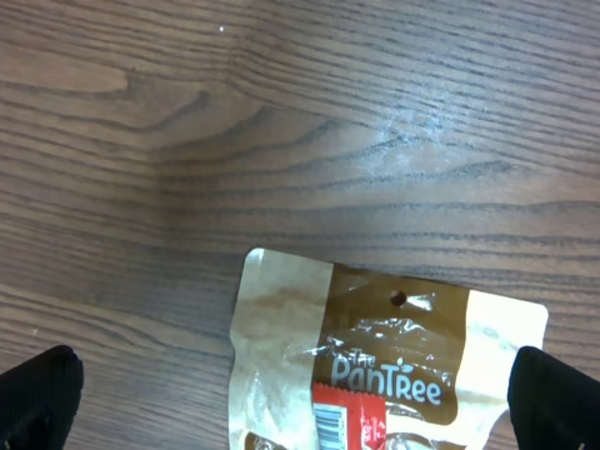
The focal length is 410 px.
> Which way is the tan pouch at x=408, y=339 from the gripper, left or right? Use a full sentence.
Horizontally, the tan pouch at x=408, y=339 is offset from the gripper to the right.
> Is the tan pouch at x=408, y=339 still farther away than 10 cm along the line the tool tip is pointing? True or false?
false
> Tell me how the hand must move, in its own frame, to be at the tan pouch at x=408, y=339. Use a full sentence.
The gripper should go 5.8 cm right, 6.2 cm down and 8.0 cm forward.
